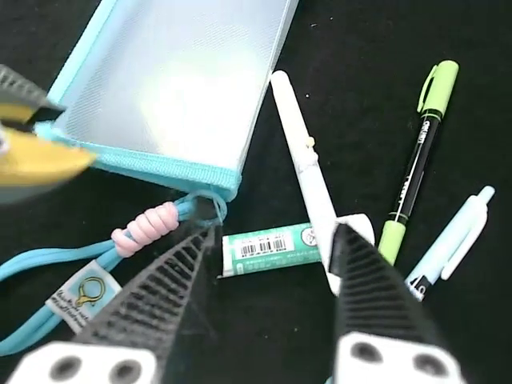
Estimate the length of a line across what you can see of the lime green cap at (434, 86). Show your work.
Real span ≈ 1.6 cm
Opposite edges: (424, 83), (451, 91)
Apparent span = √((451 - 424)² + (91 - 83)²) = 28 px
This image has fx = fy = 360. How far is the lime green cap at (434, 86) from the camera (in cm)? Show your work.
Distance from the camera = focal length × real span / apparent span = 360 × 1.6 / 28 = 20.6 cm
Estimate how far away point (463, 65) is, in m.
0.219
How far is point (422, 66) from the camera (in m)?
0.220
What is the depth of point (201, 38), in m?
0.234
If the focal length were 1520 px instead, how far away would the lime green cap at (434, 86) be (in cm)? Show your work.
Distance from the camera = focal length × real span / apparent span = 1520 × 1.6 / 28 = 86.9 cm
